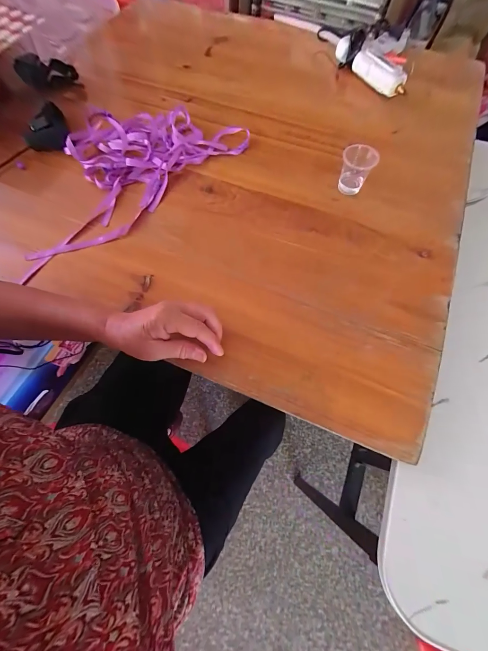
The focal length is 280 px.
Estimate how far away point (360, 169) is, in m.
0.400
